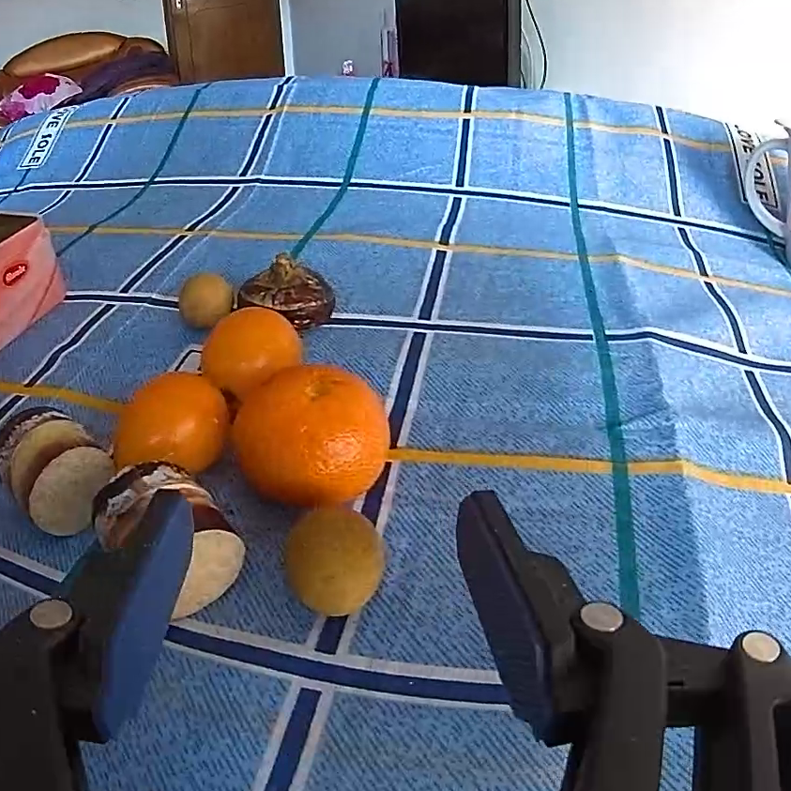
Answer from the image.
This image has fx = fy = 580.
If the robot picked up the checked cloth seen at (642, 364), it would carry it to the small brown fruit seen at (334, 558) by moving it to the left in the frame.
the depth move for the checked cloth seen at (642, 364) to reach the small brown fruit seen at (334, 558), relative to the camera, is closer
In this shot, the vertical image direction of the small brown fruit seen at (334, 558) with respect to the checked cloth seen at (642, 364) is down.
